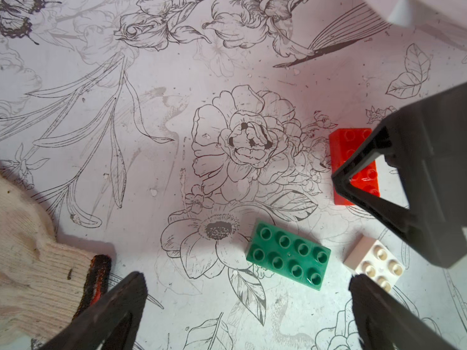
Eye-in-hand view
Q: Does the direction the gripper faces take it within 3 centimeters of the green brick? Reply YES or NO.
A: NO
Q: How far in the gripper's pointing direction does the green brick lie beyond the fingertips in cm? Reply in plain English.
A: 6.2 centimeters.
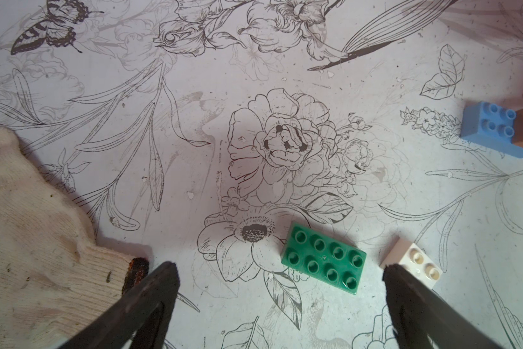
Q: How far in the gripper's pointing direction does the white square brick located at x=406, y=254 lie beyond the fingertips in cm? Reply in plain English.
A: 6.0 centimeters.
